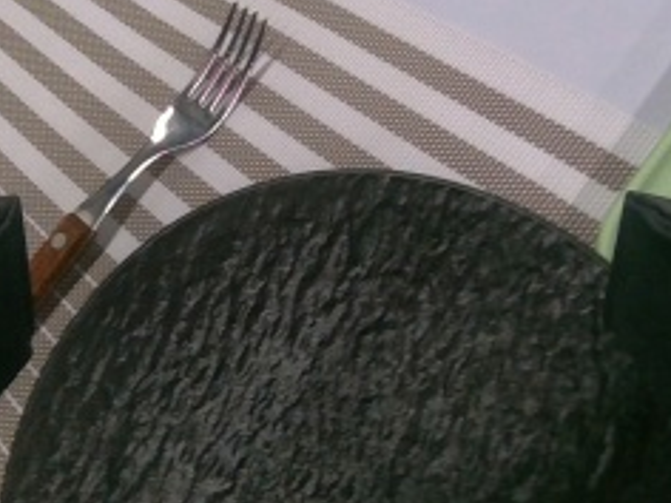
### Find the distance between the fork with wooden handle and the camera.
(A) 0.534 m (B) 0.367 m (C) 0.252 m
C

